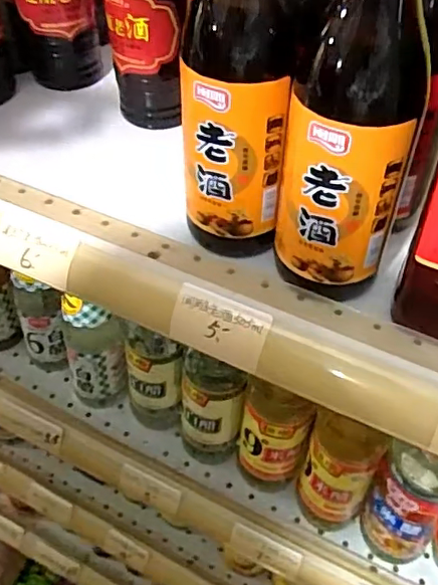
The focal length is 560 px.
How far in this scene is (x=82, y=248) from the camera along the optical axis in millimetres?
390

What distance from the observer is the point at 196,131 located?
0.31 meters

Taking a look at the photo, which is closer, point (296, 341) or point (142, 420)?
point (296, 341)

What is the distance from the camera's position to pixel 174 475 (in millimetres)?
616

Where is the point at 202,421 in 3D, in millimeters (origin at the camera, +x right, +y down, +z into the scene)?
(-15, 121, 566)

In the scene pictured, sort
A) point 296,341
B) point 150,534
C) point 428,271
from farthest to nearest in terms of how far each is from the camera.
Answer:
1. point 150,534
2. point 296,341
3. point 428,271

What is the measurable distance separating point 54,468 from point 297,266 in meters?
0.70

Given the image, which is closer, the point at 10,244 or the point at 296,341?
the point at 296,341

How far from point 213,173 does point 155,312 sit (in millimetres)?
104

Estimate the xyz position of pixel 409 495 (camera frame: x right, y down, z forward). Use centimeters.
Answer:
(15.7, 16.3, 48.0)

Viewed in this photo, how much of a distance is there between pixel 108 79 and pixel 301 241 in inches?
12.37

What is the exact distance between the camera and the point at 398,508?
1.621 feet

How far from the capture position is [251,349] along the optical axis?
358 mm

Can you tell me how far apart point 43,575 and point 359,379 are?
1.39 meters

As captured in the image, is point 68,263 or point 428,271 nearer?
point 428,271

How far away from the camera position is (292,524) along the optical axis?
590mm

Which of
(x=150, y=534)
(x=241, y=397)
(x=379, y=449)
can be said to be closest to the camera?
(x=379, y=449)

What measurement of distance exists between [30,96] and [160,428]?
37.4cm

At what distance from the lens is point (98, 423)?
2.155 feet

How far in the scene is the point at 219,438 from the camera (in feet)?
1.92

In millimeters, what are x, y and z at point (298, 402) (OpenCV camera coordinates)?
(72, 96, 519)

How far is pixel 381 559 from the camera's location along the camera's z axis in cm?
56.9

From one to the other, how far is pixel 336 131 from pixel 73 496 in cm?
77.3
